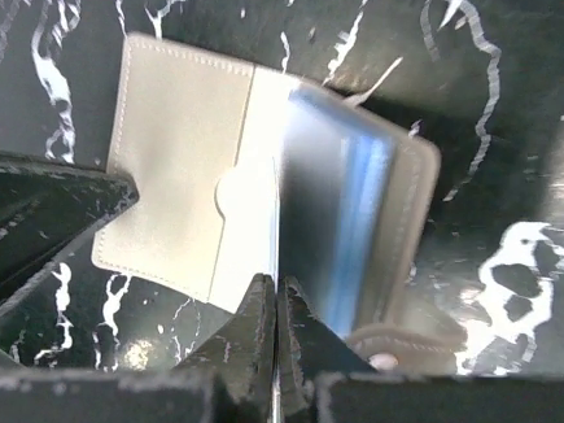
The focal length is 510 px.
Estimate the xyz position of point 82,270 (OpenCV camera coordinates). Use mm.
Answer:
(-103, 31, 261)

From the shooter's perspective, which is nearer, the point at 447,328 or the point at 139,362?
the point at 447,328

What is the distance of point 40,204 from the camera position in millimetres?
196

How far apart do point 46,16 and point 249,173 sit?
0.402 ft

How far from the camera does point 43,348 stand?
0.29 metres

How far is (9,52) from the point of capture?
0.807 ft

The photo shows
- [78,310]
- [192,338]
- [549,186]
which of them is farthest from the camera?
[78,310]

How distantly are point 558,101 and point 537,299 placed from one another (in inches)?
2.58

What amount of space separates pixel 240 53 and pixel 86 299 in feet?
0.50

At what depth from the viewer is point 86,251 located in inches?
10.12

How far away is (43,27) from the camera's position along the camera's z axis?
0.23m

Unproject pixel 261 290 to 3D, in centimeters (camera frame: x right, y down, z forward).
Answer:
(-0.5, 2.0, 13.0)

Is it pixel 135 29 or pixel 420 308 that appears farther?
pixel 135 29

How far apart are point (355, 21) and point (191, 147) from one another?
0.269 feet

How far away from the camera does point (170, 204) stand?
0.727ft

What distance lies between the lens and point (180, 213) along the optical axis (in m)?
0.22

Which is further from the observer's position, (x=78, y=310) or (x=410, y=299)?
(x=78, y=310)

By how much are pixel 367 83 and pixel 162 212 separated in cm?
10.4

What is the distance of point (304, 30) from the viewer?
18.4cm

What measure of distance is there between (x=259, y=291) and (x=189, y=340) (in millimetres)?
126

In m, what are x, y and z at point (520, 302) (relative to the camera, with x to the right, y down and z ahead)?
(0.083, 0.032, 0.174)

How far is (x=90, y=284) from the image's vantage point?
0.857 feet

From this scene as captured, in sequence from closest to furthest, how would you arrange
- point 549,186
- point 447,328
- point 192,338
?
point 549,186, point 447,328, point 192,338
